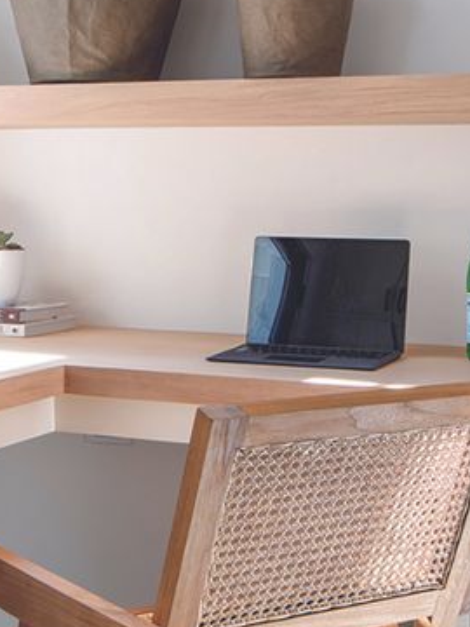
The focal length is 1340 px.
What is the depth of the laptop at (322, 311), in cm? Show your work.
Opposite edges: (210, 357), (400, 357)
True size: about 34.7 cm
Size in the image = 400 - 210 = 190 px
Distance from the camera = focal length * true size / size in the image = 1340 * 34.7 / 190 = 244.7 cm
